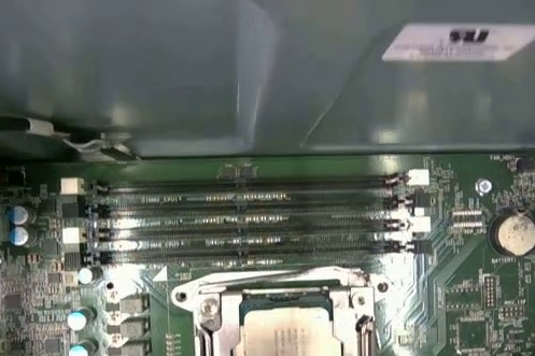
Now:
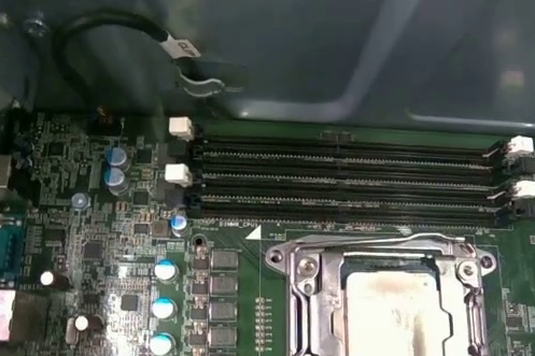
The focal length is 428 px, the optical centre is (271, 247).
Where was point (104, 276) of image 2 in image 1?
[27, 324]
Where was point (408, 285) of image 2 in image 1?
[302, 318]
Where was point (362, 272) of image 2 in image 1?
[259, 309]
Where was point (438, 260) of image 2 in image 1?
[332, 294]
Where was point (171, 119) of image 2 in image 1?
[63, 181]
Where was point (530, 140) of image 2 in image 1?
[426, 172]
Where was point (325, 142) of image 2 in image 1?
[225, 180]
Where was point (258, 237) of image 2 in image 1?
[165, 278]
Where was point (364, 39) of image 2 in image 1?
[231, 112]
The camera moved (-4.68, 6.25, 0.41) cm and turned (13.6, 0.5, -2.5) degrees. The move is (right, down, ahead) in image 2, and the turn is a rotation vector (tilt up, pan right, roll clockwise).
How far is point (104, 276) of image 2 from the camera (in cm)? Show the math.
Match in image 1: (27, 324)
Lens distortion: small
Corrected for the turn = (27, 324) rotated by (-13.6, -0.5, 2.5) degrees = (-2, 424)
Disparity in y = 424 − 276 = 148 px
Pixels from centre = 424 − 247 = 177 px
Depth = (focal length × move down − pixels from centre × move ahead) / disparity = (428 × 6.25 − 177 × 0.41) / 148 = (2675 − 72.57) / 148 = 2602.43 / 148 = 17.6 cm
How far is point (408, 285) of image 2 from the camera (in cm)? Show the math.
Match in image 1: (302, 318)
Lens distortion: small
Corrected for the turn = (302, 318) rotated by (-13.6, -0.5, 2.5) degrees = (295, 430)
Disparity in y = 430 − 285 = 145 px
Pixels from centre = 430 − 247 = 183 px
Depth = (focal length × move down − pixels from centre × move ahead) / disparity = (428 × 6.25 − 183 × 0.41) / 145 = (2675 − 75.03) / 145 = 2599.97 / 145 = 17.9 cm
